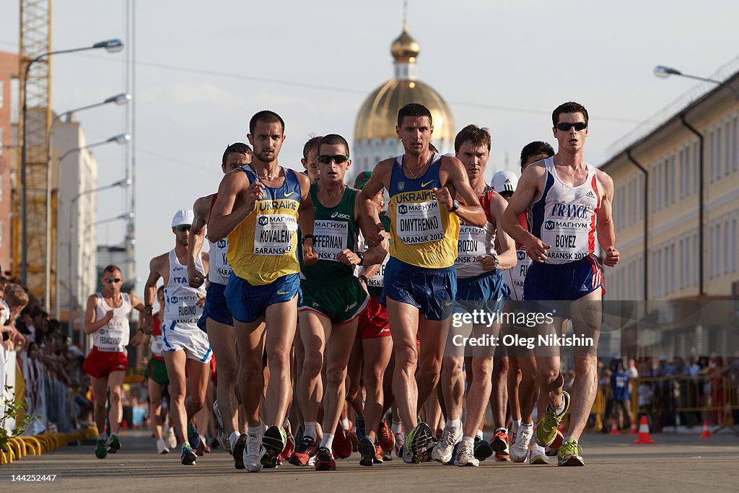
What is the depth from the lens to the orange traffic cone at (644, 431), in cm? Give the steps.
Edge pixels: (644, 415), (644, 444)
True size across the line of sight ≈ 41.2 cm
Size in the image = 444 - 415 = 29 px
Focal length ≈ 1740 px
Distance = focal length · true size / size in the image = 1740 · 41.2 / 29 = 2472.0 cm
